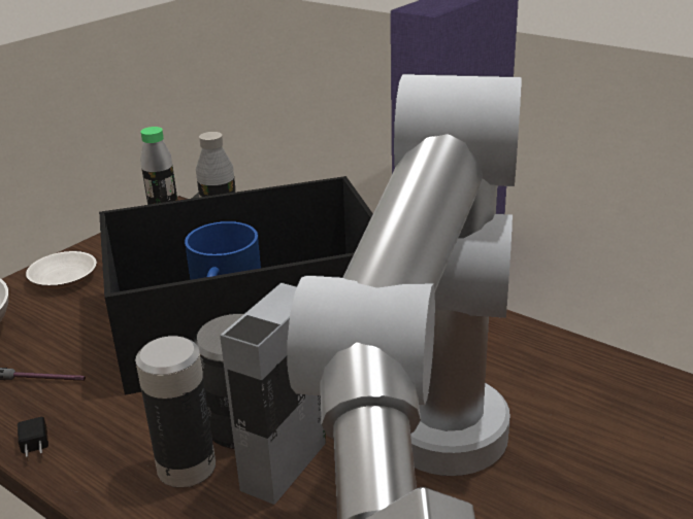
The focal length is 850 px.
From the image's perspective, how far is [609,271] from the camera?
2777 millimetres

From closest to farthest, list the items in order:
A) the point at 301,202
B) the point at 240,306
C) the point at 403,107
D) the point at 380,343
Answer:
the point at 380,343 < the point at 403,107 < the point at 240,306 < the point at 301,202

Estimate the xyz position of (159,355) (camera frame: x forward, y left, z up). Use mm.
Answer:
(712, 157, -81)

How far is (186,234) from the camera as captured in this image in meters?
1.03

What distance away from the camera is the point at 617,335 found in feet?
8.06

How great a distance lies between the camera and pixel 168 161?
1203mm

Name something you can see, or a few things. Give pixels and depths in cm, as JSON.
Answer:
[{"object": "plug", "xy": [32, 436], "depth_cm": 80.6}, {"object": "bottle", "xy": [157, 167], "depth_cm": 119.5}]

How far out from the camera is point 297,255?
1.09 meters

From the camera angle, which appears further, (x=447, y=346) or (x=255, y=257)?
(x=255, y=257)

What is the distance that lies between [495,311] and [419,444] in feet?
0.49

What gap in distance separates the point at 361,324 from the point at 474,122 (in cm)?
18.5

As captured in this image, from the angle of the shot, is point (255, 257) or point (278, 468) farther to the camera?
point (255, 257)

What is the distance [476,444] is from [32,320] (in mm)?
565

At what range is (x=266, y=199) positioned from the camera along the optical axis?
1039mm

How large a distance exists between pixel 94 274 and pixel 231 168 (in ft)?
0.74

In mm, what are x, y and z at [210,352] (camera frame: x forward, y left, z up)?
(755, 120, -83)

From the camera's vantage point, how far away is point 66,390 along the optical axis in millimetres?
894

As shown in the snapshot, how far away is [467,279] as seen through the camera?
0.67m
